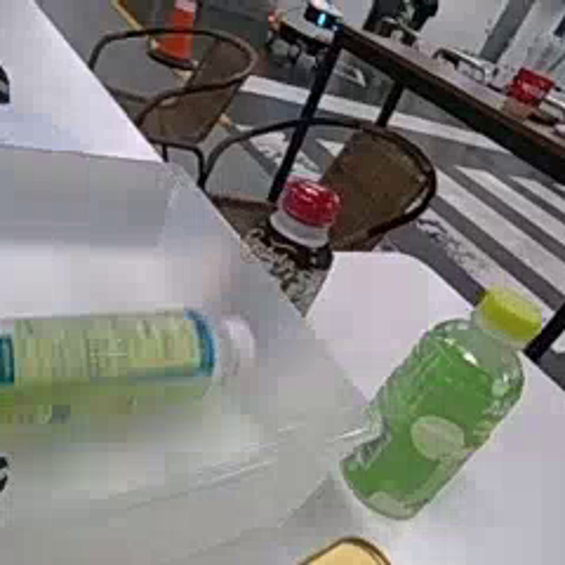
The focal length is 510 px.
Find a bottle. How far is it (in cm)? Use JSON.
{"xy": [446, 399], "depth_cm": 27.1}
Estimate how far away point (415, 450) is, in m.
0.289
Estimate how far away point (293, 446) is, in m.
0.219
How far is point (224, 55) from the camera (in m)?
1.887
